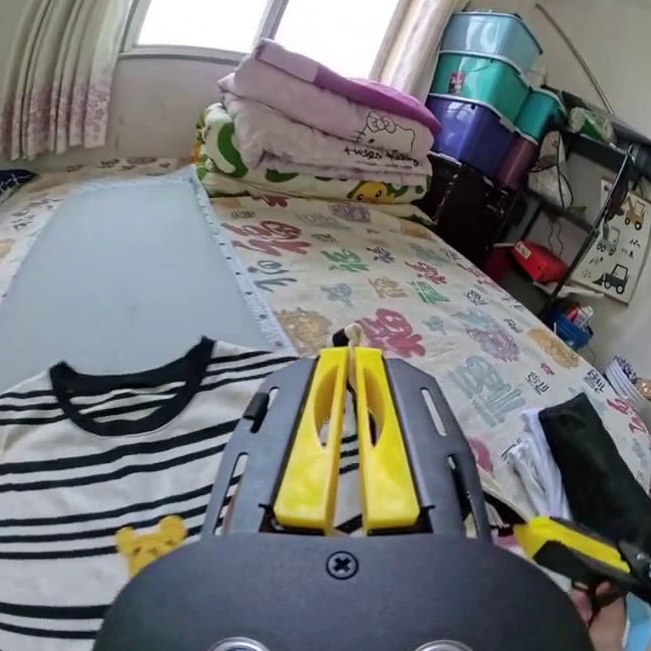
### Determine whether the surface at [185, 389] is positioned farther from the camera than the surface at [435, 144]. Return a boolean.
False

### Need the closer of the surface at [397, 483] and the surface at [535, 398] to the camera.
surface at [397, 483]

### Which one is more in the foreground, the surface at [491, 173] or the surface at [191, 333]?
surface at [191, 333]

